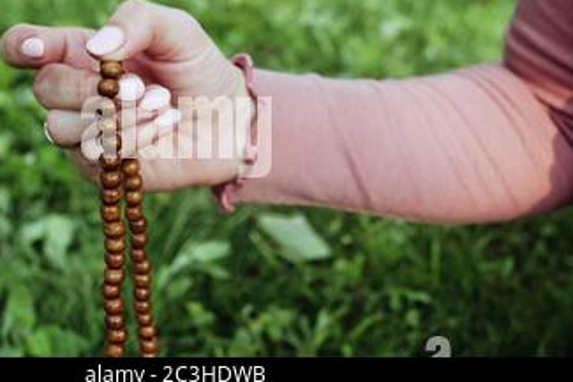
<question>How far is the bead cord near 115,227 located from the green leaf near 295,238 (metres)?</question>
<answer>It comes to 0.475 metres.</answer>
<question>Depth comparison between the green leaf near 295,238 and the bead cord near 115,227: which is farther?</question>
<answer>The green leaf, it's more distant.</answer>
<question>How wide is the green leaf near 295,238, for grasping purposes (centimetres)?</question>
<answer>Just about 3.3 centimetres.</answer>
